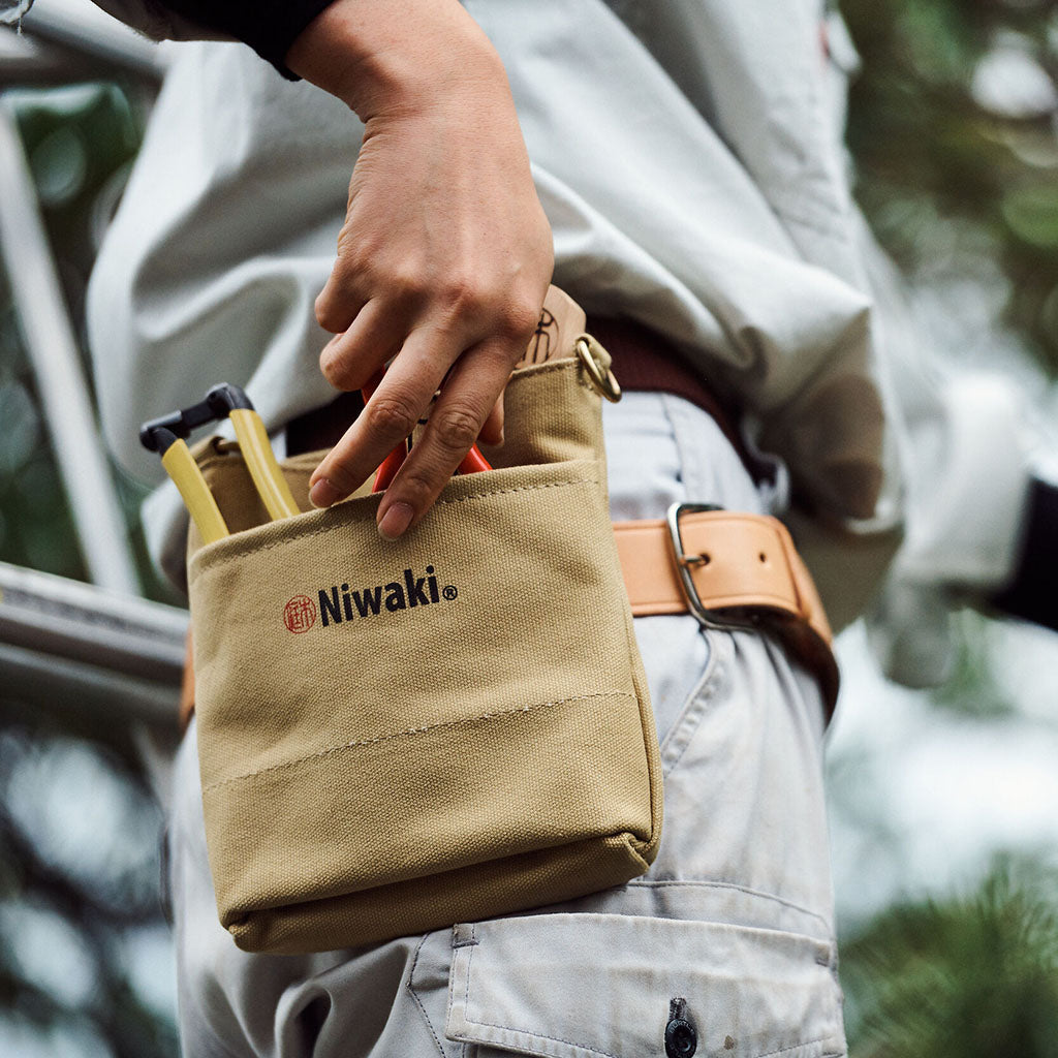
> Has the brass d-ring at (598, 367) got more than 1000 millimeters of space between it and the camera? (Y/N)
N
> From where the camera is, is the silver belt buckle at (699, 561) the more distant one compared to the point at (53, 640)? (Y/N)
N
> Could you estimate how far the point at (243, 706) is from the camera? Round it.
58 centimeters
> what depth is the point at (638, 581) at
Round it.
63 centimeters
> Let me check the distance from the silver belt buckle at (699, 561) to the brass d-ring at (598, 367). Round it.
9 centimeters
